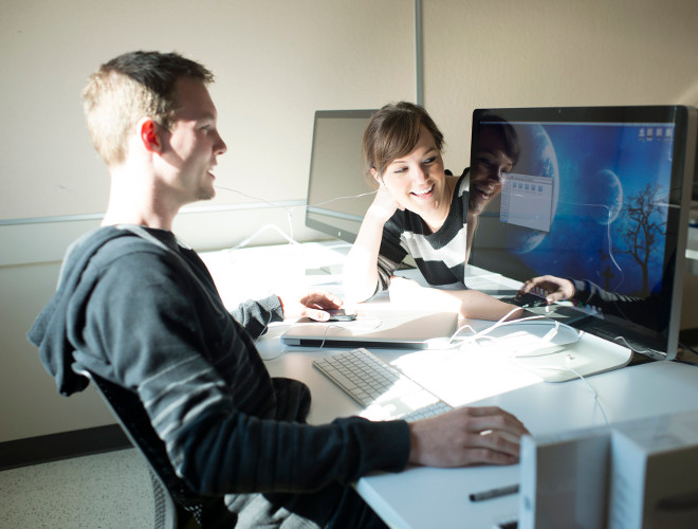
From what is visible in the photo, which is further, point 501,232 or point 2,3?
point 2,3

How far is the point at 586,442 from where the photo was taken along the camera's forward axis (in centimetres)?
61

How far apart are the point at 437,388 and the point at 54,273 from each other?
1.62m

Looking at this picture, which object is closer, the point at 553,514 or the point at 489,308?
the point at 553,514

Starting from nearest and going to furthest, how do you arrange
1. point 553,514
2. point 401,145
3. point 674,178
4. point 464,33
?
point 553,514 < point 674,178 < point 401,145 < point 464,33

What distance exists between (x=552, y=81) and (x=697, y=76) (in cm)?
92

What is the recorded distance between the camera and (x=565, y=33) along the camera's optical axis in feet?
9.07

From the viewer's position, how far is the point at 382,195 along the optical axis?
5.93 ft

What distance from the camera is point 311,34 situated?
2.33 meters

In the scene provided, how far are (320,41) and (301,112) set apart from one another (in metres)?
0.27

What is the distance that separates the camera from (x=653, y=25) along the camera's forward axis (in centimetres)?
295

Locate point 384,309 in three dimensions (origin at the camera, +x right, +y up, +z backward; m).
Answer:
(0.09, -0.11, -1.61)

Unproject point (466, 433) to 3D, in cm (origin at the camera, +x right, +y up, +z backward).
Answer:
(17, -24, -91)

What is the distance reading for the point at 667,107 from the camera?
931 mm

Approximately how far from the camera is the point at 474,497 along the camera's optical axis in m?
0.81

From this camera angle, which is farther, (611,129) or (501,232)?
(501,232)

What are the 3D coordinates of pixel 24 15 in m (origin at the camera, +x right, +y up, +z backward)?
(-1.03, 0.79, -2.01)

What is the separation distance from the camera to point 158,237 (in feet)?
3.42

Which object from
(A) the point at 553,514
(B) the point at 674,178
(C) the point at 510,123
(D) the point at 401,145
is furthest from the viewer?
(D) the point at 401,145

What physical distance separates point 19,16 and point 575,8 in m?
2.21

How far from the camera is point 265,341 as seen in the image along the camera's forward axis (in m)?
1.44

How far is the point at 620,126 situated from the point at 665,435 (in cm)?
58

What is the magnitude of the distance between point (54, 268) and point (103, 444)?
70cm
